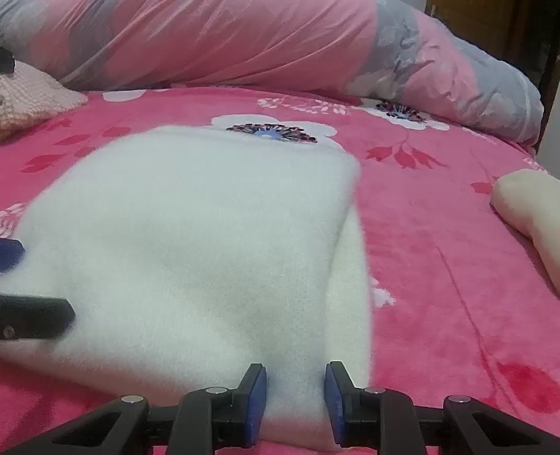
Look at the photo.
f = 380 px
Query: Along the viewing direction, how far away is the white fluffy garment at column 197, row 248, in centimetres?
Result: 18.6 centimetres.
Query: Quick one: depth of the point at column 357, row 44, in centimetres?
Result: 76.6 centimetres.
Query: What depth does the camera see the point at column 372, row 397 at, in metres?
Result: 0.093 metres.
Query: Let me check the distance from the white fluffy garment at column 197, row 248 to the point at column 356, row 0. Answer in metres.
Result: 0.795 metres.
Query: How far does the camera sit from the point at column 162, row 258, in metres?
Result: 0.183 metres.
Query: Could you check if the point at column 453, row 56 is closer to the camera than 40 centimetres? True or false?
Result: False.
